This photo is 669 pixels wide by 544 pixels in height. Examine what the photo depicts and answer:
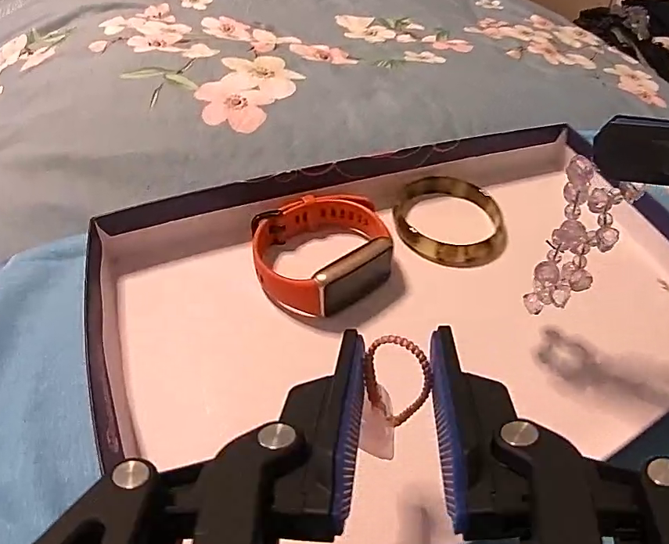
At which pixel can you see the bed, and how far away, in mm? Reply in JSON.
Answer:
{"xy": [155, 30], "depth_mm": 551}

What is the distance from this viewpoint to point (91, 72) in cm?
44.8

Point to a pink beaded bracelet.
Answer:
(399,382)

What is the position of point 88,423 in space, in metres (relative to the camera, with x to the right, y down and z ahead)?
(-0.102, 0.064, 0.174)

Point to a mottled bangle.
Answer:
(450,221)

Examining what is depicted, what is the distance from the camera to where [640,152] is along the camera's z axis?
122mm

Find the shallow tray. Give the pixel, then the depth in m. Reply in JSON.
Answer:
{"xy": [108, 343], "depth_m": 0.190}

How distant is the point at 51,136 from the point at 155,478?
426 mm

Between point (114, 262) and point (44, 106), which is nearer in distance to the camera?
point (114, 262)

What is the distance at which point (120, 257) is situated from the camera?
0.739 ft

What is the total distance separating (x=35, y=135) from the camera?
0.388 metres

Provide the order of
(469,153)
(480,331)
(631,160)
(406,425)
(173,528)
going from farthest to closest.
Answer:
(469,153), (480,331), (406,425), (631,160), (173,528)

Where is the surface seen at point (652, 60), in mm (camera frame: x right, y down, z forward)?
(1007, -662, 1187)

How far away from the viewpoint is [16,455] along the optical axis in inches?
6.22

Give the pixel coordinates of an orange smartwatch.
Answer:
(323, 264)

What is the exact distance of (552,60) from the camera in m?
0.652

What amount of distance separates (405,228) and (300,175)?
0.197 ft

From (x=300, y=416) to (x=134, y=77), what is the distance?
0.464 m

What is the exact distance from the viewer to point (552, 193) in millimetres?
282

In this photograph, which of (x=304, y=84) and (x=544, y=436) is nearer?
(x=544, y=436)

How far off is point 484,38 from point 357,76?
1.069 feet

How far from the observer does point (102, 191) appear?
367mm
